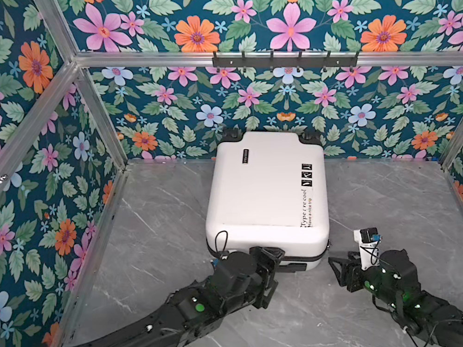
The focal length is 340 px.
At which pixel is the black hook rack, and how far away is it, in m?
(242, 61), 0.933 m
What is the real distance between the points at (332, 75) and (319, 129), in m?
0.201
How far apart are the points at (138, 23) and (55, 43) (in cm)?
22.8
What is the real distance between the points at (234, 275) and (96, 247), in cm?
66.7
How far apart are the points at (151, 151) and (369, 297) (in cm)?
87.9
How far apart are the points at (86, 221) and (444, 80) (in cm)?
117.5
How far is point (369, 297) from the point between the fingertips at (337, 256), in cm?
15.8
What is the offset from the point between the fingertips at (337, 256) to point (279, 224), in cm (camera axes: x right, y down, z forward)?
-15.0, -8.7, -5.6
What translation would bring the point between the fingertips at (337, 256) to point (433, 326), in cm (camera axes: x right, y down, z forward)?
11.1, 7.4, -26.6
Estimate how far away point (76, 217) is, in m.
1.009
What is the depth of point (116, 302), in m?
0.900
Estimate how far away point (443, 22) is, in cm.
88.3
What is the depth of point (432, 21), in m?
0.877
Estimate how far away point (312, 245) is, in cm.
82.2
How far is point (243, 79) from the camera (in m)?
1.012
